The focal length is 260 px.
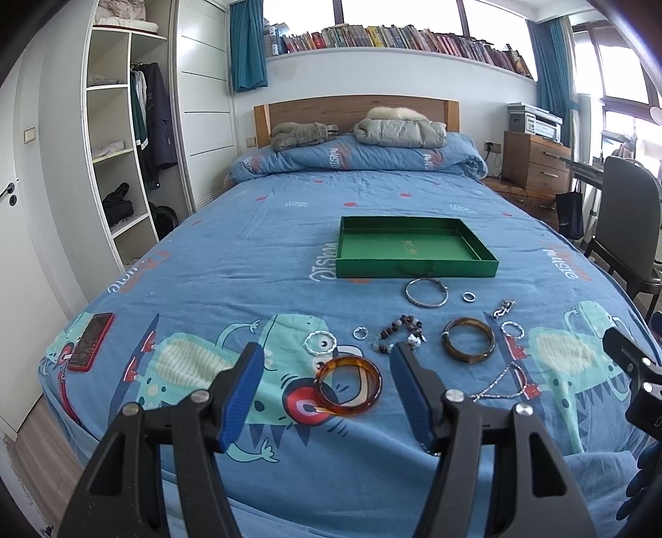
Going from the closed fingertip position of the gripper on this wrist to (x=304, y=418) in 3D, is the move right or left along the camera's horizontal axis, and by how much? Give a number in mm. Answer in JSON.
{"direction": "left", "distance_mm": 24}

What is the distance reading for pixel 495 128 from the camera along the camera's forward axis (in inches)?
57.97

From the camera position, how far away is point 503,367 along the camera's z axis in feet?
0.821

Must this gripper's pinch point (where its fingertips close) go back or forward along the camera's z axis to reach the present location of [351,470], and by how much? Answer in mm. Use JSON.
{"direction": "forward", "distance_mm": 55}

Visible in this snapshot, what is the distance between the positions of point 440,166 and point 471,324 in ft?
4.251

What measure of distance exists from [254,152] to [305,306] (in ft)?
4.735

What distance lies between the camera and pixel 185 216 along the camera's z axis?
145.7cm

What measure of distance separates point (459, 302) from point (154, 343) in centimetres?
49.2

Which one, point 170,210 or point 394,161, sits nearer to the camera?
point 394,161

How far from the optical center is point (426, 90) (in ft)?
4.674

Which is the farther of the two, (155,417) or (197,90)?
(197,90)

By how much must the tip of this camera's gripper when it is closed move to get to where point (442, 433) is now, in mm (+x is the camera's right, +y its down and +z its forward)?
(34, 11, -71)

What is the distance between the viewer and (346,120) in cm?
161.4

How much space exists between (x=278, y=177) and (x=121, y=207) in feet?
2.961

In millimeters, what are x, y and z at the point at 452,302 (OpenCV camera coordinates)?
(192, 37, 357)

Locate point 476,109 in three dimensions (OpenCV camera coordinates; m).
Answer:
(1.175, -1.343, 1.422)

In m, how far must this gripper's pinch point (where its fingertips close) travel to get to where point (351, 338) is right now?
0.205

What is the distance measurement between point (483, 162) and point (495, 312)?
1390 millimetres

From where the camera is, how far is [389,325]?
1.115 ft

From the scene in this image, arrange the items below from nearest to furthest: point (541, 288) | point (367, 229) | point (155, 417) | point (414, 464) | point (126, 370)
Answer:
point (155, 417) < point (414, 464) < point (126, 370) < point (541, 288) < point (367, 229)

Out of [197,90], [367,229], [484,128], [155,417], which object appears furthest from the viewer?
[484,128]

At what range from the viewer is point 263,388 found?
0.270 m

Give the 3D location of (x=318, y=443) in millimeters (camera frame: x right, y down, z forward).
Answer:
(-9, 162, 213)

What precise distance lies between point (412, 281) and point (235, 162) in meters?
1.428

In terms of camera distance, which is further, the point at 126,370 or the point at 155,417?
the point at 126,370

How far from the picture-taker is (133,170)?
95.4 centimetres

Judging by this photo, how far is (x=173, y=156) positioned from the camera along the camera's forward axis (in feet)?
3.888
